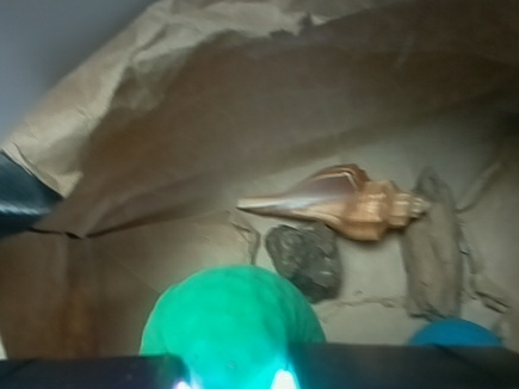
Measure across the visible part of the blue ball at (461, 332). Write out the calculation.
True size: about 2.7 cm
Edges: (418, 331), (493, 333)
Size in pixels = sqrt((493 - 418)^2 + (333 - 331)^2) = 75 px
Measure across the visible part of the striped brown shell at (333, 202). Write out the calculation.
True size: about 2.6 cm
Edges: (327, 226), (343, 166)
Size in pixels = sqrt((343 - 327)^2 + (226 - 166)^2) = 62 px
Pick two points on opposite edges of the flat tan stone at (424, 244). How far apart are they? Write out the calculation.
True size: about 2.5 cm
Edges: (402, 247), (463, 241)
Size in pixels = sqrt((463 - 402)^2 + (247 - 241)^2) = 61 px
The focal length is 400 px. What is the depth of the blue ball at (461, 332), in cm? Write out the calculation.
Depth = focal length * true size / size in pixels = 400 * 2.7 / 75 = 14.4 cm
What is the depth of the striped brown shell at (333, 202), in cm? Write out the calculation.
Depth = focal length * true size / size in pixels = 400 * 2.6 / 62 = 16.8 cm
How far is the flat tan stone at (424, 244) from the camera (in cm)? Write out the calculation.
Depth = focal length * true size / size in pixels = 400 * 2.5 / 61 = 16.4 cm
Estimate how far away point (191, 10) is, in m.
0.110
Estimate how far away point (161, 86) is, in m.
0.117
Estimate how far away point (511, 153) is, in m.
0.160
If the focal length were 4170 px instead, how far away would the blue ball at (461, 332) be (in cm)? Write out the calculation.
Depth = focal length * true size / size in pixels = 4170 * 2.7 / 75 = 150.1 cm
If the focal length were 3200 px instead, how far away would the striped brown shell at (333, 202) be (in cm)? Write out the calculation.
Depth = focal length * true size / size in pixels = 3200 * 2.6 / 62 = 134.2 cm
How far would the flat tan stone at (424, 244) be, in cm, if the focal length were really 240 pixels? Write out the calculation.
Depth = focal length * true size / size in pixels = 240 * 2.5 / 61 = 9.8 cm
